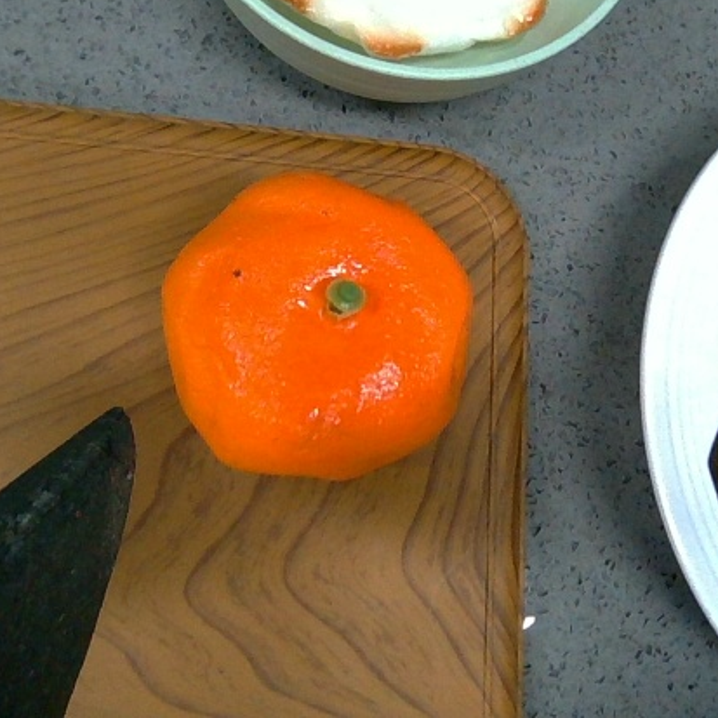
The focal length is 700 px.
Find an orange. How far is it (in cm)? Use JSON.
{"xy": [317, 327], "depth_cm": 14.1}
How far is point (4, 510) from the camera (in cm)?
7.6
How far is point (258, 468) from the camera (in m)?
0.147
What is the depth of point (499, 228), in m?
0.212
